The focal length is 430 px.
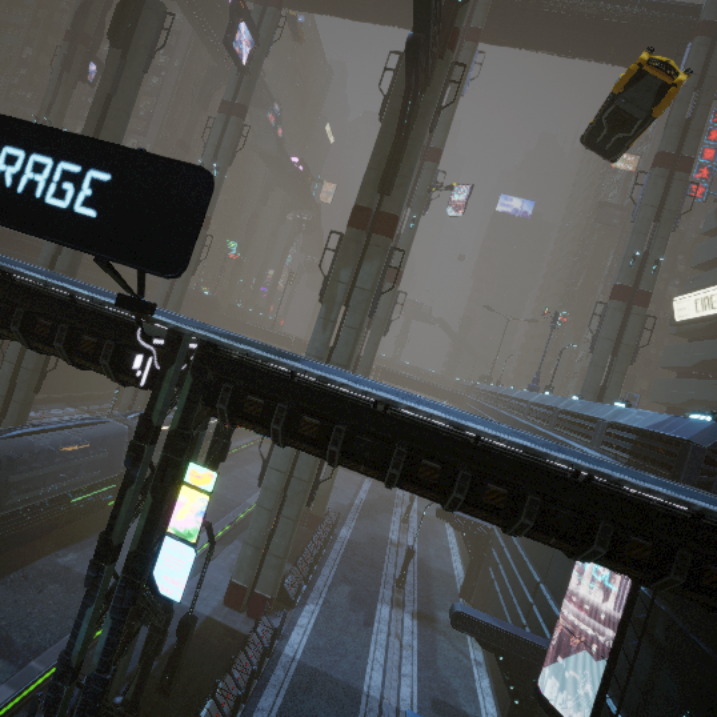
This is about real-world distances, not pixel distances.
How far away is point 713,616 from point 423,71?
19.8 meters

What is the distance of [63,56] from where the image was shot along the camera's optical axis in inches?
1301

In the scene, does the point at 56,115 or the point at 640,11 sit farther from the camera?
the point at 56,115

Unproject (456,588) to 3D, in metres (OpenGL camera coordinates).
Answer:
(6.38, -15.15, -29.25)

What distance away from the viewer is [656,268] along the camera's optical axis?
2766 centimetres

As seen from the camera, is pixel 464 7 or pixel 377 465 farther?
pixel 464 7

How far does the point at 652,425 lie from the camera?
50.5 feet

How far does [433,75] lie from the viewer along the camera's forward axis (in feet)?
60.7

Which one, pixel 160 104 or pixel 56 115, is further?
pixel 160 104

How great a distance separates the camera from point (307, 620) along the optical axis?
20.6m

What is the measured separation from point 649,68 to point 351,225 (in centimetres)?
1143

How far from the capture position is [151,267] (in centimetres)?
723

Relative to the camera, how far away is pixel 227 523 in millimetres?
27819

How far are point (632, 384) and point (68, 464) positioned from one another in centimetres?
5657

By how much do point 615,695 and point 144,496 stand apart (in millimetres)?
14068

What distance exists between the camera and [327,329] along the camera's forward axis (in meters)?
19.4

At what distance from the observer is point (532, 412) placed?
95.5 ft

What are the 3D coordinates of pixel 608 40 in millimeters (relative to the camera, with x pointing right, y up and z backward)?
(18848, 24183, -32191)

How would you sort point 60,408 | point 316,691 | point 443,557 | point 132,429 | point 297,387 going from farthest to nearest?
point 60,408
point 443,557
point 132,429
point 316,691
point 297,387

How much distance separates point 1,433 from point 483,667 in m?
24.5

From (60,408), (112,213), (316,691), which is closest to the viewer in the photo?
(112,213)

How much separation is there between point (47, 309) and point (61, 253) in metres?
14.6

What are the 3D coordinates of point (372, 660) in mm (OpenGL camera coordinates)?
(545, -13344, -19573)
